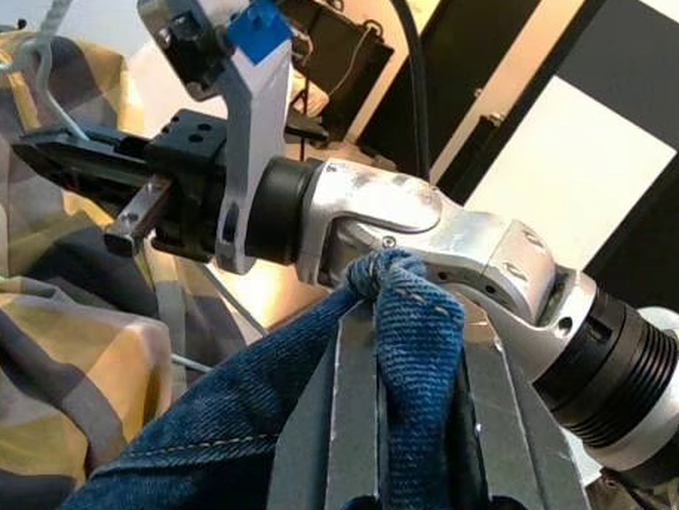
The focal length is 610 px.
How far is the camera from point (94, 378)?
11.79 inches

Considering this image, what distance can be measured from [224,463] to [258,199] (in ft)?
0.530

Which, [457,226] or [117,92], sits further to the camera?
[117,92]

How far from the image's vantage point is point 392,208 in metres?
0.247

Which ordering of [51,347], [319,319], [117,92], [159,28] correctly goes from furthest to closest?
1. [117,92]
2. [51,347]
3. [159,28]
4. [319,319]

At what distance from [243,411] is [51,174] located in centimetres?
23.4

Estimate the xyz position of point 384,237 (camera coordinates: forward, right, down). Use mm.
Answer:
(242, 18, -7)

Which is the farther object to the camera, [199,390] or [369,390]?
[199,390]

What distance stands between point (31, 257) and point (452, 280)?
0.803 feet

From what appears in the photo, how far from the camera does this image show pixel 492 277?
0.216m

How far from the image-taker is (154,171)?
10.24 inches

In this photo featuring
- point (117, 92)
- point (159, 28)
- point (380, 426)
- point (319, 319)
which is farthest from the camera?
point (117, 92)

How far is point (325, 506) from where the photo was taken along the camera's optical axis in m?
0.061

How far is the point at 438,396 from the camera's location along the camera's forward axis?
7.1 cm

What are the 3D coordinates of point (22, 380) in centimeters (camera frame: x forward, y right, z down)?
(28.2, -14.4, 5.7)

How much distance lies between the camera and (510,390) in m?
0.071

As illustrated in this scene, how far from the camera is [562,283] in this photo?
233 mm

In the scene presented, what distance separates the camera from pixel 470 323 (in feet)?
0.273

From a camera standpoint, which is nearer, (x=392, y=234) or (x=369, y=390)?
(x=369, y=390)

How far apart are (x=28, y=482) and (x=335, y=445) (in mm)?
242

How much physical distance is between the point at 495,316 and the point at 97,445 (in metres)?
0.196

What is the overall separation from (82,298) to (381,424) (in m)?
0.319

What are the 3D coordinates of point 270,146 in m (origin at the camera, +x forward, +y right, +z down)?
(0.251, -0.029, -0.045)
